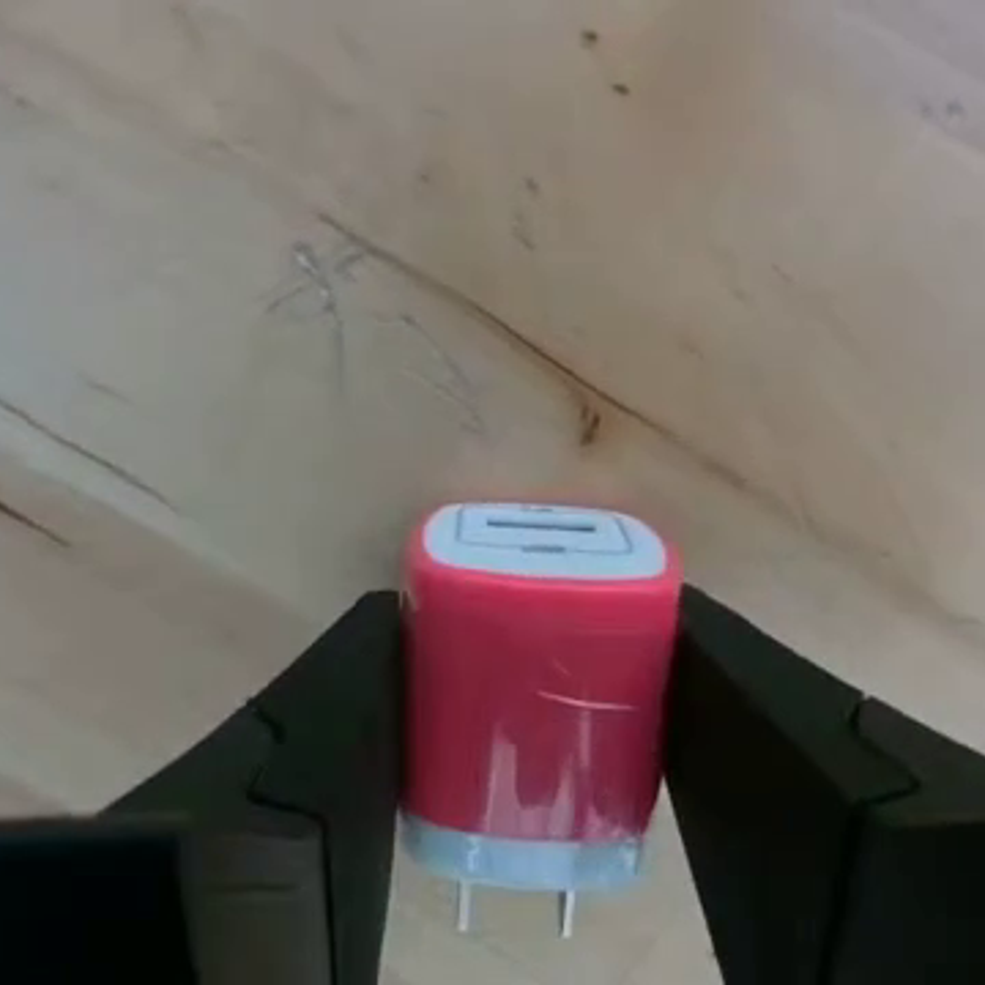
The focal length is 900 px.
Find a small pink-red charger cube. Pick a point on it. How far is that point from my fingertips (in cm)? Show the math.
Where the fingertips would meet: at (548, 636), depth: about 10.9 cm
Small pink-red charger cube: at (537, 696), depth: about 9.2 cm
Ahead = object depth - fingertip depth = 9.2 - 10.9 = -1.7 cm
Right of the fingertips: about -0.3 cm
Down from the fingertips: about 0.3 cm
Total distance = sqrt(ahead^2 + right^2 + down^2) = sqrt((-1.7)^2 + (-0.3)^2 + 0.3^2) = 1.8 cm
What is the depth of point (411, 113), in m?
0.106
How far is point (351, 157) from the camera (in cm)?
10.8
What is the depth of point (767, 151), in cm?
10.6
